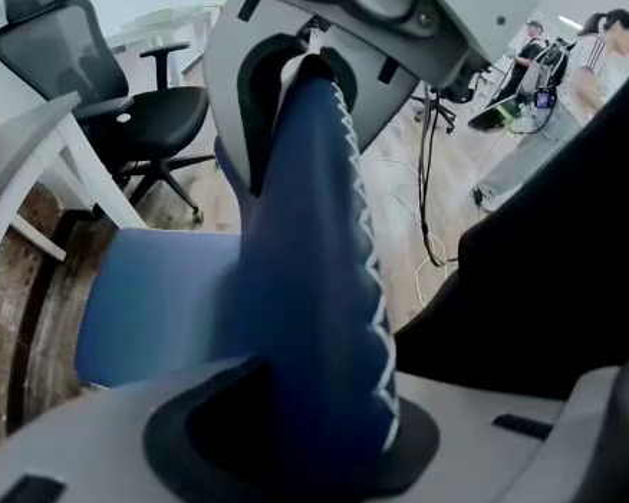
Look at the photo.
Is the point at (170, 154) nearer to the camera than the point at (417, 120), or the other way round? Tell me briefly.
The point at (170, 154).
Can you tell how far the point at (132, 131) is from the camera, in cm? Tell me briefly.
I'd estimate 56.4 centimeters.
Order the point at (388, 223) and the point at (409, 154) by distance to the camera: which is closest? Tell me briefly.
The point at (388, 223), it seems.
